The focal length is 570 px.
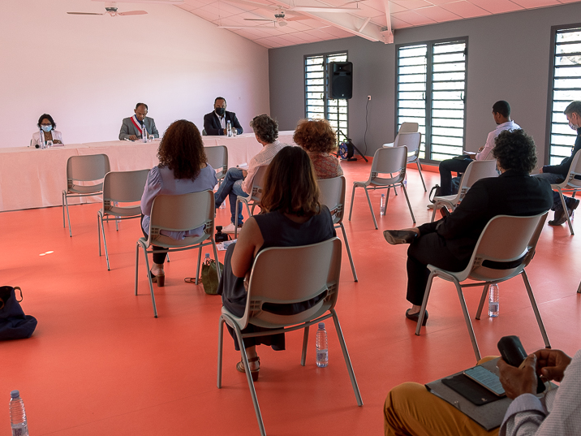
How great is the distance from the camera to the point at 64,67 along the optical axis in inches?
471

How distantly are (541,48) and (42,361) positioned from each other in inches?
314

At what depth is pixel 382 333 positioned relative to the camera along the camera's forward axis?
140 inches

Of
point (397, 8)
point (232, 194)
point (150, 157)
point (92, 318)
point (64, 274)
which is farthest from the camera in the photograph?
point (397, 8)

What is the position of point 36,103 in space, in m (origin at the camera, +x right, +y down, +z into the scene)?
(-5.14, -2.32, 11.77)

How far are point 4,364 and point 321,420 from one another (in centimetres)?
191

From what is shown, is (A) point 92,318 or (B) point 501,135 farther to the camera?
(A) point 92,318

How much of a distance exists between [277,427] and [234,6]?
10938 mm

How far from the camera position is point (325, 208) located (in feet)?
9.19

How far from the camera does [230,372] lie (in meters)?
3.11

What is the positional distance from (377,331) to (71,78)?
10.6 m

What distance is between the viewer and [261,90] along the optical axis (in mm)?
15231

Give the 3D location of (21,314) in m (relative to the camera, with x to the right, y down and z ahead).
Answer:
(-1.72, 0.62, 3.74)

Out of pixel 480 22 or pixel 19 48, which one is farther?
pixel 19 48

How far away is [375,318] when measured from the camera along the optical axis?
12.4 ft

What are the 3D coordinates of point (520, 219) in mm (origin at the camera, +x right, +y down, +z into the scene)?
(1199, 9, 2915)

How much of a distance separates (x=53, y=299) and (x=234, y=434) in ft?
7.96

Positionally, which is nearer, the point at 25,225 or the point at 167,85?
the point at 25,225

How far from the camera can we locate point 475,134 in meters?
9.92

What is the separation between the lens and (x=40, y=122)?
8.60 metres

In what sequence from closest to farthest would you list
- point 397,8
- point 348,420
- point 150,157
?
point 348,420
point 150,157
point 397,8

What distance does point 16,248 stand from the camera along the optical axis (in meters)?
5.88

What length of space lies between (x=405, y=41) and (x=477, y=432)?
10.5 metres
